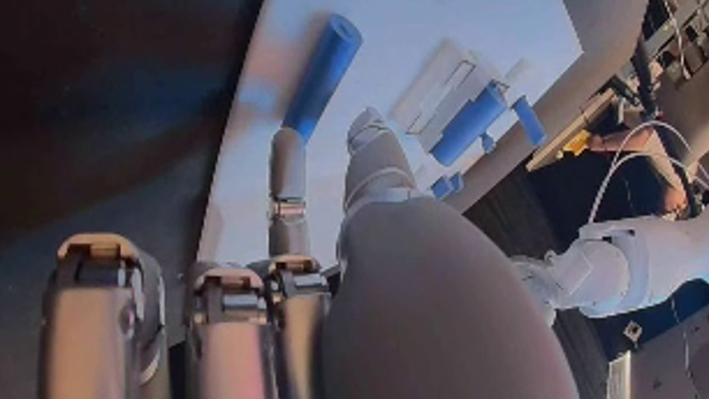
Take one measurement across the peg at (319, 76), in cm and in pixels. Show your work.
True size ≈ 4.2 cm
Opposite edges: (294, 128), (348, 20)
Size in the image = √((348 - 294)² + (128 - 20)²) = 121 px
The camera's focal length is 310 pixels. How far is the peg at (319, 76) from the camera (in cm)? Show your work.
Depth = focal length × true size / size in the image = 310 × 4.2 / 121 = 10.8 cm
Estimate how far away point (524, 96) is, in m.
0.27
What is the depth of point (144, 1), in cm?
6.9
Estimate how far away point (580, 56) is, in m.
0.30
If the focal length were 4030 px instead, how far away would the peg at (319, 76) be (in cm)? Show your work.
Depth = focal length × true size / size in the image = 4030 × 4.2 / 121 = 139.9 cm
